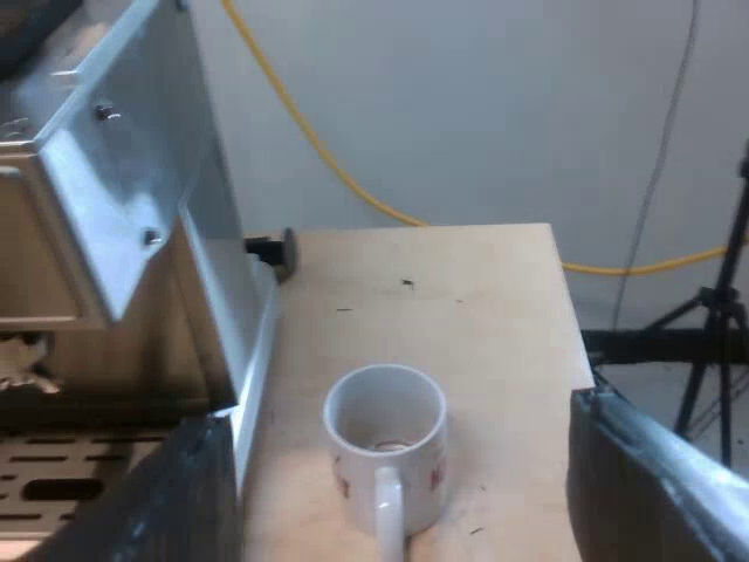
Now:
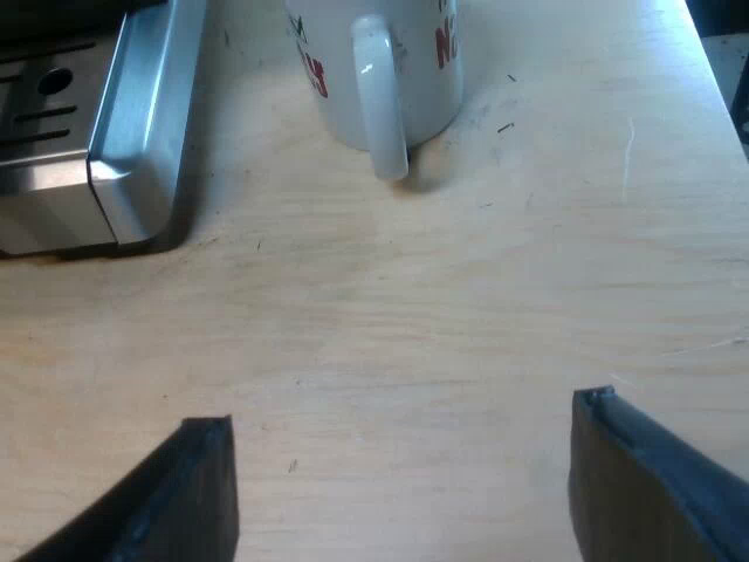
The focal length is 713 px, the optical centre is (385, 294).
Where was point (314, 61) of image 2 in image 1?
[342, 479]
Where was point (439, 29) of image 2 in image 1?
[433, 470]
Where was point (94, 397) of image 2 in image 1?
out of view
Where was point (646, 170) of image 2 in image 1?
out of view
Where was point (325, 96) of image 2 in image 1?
[347, 498]
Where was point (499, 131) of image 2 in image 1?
[472, 533]
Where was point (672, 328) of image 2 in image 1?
out of view
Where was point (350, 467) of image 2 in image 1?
out of view
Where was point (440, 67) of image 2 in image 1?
[432, 489]
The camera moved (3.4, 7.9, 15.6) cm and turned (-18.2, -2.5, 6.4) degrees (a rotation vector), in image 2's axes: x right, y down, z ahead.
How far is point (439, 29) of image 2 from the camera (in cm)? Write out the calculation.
Match in image 1: (433, 470)
Lens distortion: small
With the camera's turn undone = (433, 470) rotated by (18.2, 2.5, -6.4) degrees = (469, 233)
Disparity in y = 233 - 29 = 204 px
Pixels from centre = 233 - 294 = -61 px
Depth = (focal length · move down - pixels from centre · move ahead) / disparity = (713 · 7.9 - (-61) · 15.6) / 204 = (5632.7 - (-951.6)) / 204 = 6584.3 / 204 = 32.3 cm
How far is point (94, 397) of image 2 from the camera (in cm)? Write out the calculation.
Match in image 1: out of view, so can't triangulate
Depth by eye ≈ 32.7 cm
